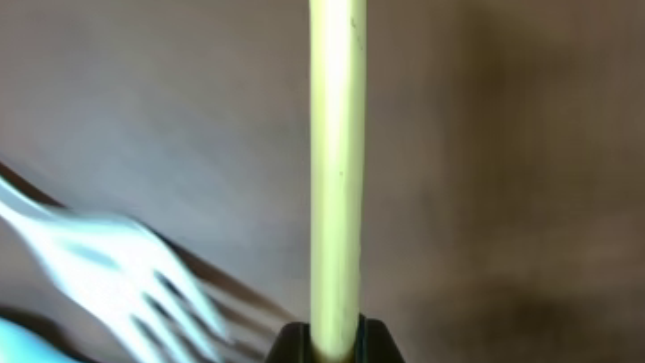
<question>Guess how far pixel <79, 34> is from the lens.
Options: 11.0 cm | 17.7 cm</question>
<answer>17.7 cm</answer>
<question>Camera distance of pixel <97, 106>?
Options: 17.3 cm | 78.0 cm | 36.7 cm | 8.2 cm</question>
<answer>17.3 cm</answer>
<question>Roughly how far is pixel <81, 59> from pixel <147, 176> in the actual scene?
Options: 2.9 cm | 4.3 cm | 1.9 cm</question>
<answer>4.3 cm</answer>
